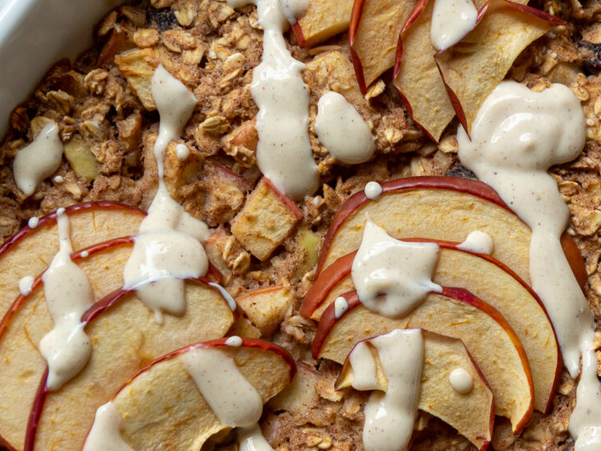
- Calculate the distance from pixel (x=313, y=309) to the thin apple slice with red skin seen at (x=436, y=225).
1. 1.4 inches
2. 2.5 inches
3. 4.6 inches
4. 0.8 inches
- 1
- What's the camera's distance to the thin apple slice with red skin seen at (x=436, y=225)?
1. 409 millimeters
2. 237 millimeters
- 1
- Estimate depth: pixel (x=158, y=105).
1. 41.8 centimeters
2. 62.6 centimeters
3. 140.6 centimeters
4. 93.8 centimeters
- 1
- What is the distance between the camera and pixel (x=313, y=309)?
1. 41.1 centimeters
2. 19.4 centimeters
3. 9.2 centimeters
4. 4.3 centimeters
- 1
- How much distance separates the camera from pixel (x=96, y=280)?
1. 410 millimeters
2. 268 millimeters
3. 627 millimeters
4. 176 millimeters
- 1
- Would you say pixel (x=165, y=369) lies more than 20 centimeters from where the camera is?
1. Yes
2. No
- 1
